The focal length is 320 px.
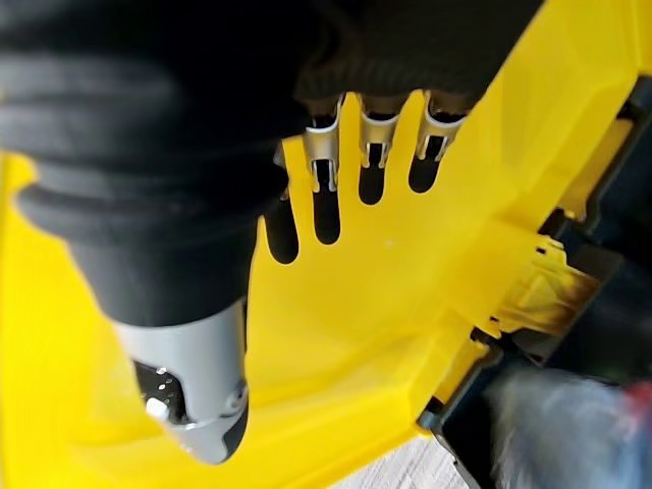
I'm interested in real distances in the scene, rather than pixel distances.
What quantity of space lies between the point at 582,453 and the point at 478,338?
9.7cm

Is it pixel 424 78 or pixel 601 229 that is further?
pixel 601 229

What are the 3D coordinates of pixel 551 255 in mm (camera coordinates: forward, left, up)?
(241, -179, 3)

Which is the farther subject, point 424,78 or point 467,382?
point 467,382

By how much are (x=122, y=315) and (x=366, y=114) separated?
4.37 inches

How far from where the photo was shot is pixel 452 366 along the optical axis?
0.915 feet

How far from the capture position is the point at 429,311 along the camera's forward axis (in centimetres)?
27.5

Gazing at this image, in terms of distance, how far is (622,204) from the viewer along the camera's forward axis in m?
0.227

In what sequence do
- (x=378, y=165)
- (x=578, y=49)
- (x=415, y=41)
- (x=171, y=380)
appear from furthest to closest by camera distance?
(x=578, y=49) > (x=378, y=165) > (x=171, y=380) > (x=415, y=41)

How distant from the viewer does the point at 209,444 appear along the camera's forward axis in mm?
92

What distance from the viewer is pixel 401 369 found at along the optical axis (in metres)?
0.281

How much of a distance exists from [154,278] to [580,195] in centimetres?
29.4

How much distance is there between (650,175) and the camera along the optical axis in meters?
0.222

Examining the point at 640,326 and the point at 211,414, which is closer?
the point at 211,414

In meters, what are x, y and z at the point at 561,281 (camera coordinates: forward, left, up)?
(0.237, -0.184, -0.016)

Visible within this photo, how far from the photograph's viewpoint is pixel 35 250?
0.148 m

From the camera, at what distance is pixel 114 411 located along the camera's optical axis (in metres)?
0.191

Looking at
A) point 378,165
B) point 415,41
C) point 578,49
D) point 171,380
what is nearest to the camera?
point 415,41

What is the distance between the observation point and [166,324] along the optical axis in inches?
2.73

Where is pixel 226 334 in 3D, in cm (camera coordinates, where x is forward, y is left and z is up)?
(7.7, 2.1, -1.8)

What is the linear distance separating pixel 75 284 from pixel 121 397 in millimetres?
75

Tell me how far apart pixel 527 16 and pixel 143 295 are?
0.090 m

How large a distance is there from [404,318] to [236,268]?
0.224 metres
